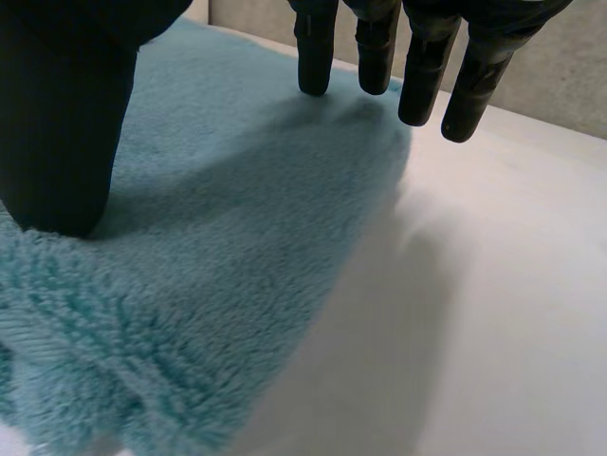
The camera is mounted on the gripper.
<question>depth check: the surface at 498,130 vs the surface at 524,167, which is farther</question>
<answer>For the surface at 498,130 versus the surface at 524,167, the deeper object is the surface at 498,130.</answer>
<question>Looking at this photo, is the surface at 377,275 or the surface at 417,442 farther from where the picture was taken?</question>
<answer>Between the surface at 377,275 and the surface at 417,442, the more distant from the lens is the surface at 377,275.</answer>
<question>For the surface at 285,49 and the surface at 598,109, how much farther from the camera is the first?</question>
<answer>From the viewpoint, the surface at 285,49 is farther than the surface at 598,109 by approximately 20.3 centimeters.</answer>
